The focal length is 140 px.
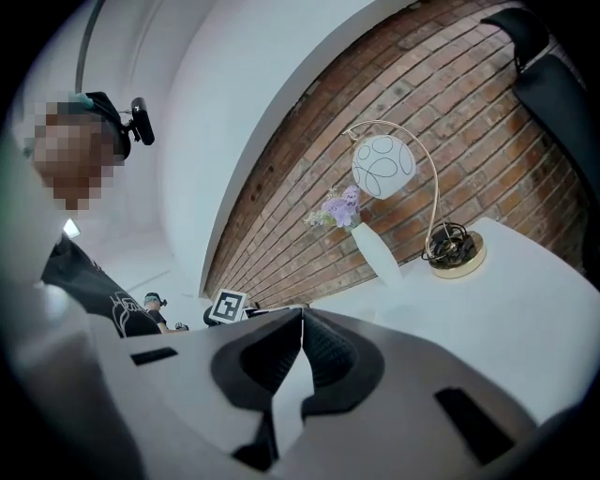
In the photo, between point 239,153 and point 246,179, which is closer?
point 239,153

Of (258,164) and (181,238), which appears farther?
(181,238)

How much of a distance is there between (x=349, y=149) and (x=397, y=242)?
0.346m

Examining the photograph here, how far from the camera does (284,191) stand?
596 mm

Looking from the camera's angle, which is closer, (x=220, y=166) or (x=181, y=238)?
(x=220, y=166)

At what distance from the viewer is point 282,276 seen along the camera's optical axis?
791 mm

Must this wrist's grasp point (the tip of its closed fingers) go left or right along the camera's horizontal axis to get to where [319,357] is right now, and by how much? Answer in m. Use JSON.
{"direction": "right", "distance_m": 0.019}

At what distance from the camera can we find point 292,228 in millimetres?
639

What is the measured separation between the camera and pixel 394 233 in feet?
1.370

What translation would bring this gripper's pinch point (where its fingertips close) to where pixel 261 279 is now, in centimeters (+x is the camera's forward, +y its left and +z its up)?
(83.0, 27.1, -22.4)

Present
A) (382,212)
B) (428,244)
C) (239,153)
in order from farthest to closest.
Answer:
(239,153), (382,212), (428,244)

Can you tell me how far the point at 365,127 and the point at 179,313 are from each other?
303.5 centimetres

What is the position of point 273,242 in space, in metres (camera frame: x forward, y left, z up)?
(0.740, 0.149, -0.015)

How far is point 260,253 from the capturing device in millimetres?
839

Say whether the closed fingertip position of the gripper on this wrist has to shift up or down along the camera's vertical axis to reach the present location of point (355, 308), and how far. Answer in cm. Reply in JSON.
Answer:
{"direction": "down", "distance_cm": 17.9}

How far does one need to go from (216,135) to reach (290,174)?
0.412 m

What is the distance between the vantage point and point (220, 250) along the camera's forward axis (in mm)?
1156

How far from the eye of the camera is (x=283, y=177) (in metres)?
0.574

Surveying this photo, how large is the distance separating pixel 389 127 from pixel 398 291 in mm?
483

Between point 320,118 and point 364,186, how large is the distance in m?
0.357

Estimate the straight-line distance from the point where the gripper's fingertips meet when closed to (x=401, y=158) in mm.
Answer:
281

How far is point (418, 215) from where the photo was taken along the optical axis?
360 mm

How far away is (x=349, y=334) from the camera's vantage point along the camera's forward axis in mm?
67

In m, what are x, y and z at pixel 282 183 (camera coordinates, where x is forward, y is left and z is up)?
(0.586, 0.081, 0.244)

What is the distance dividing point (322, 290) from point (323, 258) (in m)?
0.178

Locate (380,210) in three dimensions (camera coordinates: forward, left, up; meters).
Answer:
(0.421, -0.254, 0.094)

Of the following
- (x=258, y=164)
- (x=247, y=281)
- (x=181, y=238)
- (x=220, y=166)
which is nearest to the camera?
(x=220, y=166)
